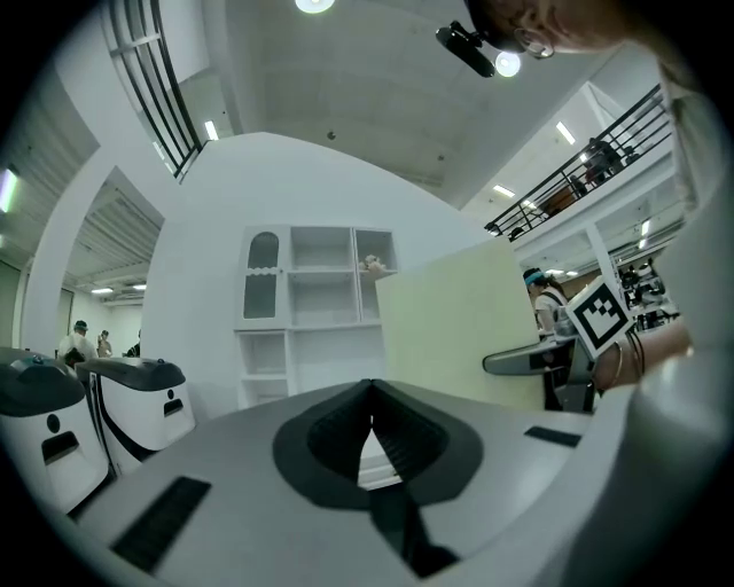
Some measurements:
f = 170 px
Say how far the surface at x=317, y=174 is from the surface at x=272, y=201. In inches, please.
20.1 inches

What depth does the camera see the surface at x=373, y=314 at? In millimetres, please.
1168 millimetres

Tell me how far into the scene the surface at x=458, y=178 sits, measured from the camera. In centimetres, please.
441.1 centimetres

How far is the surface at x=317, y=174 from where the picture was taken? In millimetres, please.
1406 millimetres

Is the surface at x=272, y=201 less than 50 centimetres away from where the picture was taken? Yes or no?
no

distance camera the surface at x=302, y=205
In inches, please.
49.9 inches

